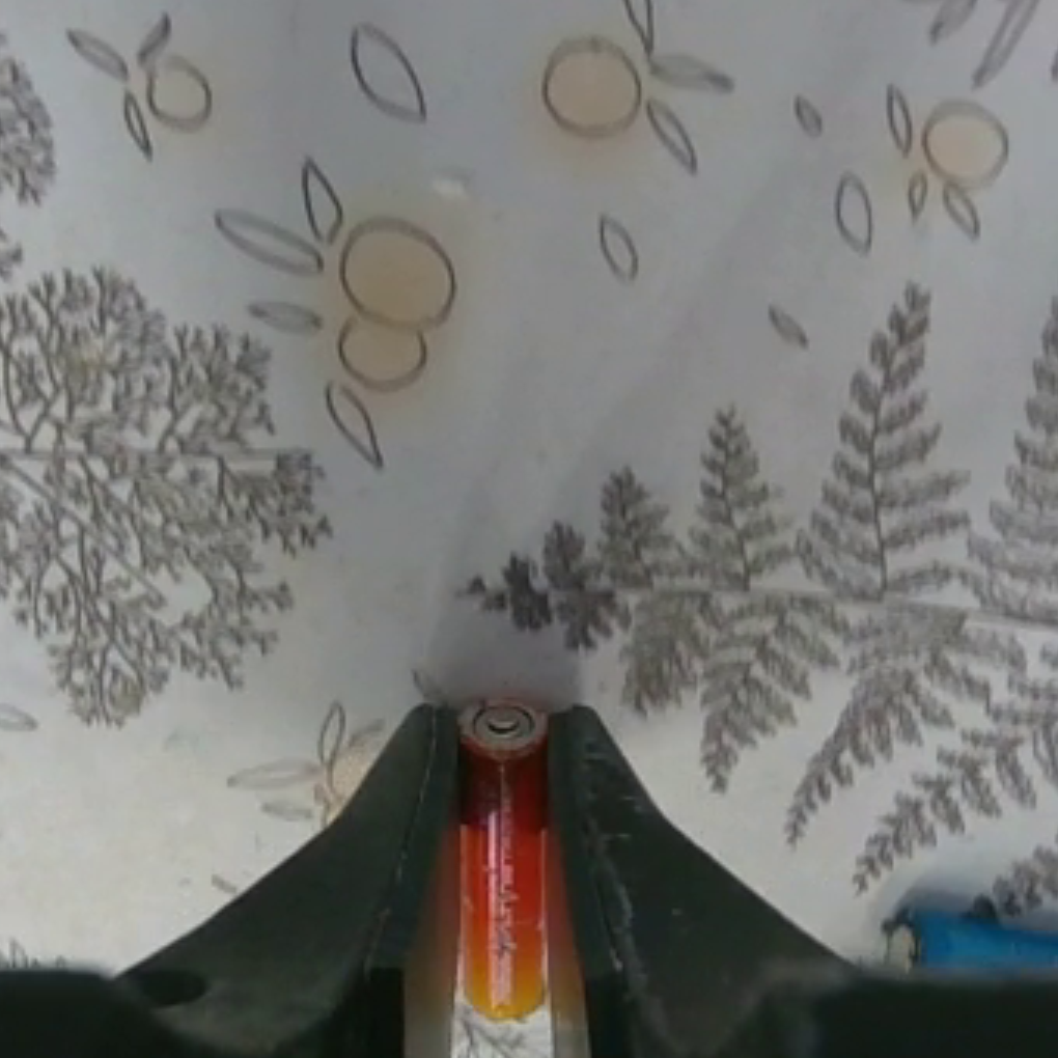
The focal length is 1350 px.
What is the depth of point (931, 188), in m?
0.122
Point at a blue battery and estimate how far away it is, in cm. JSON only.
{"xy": [941, 931], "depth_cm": 16.6}
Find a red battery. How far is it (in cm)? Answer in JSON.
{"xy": [502, 726], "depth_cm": 14.7}
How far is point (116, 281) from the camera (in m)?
0.124
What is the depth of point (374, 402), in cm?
13.1
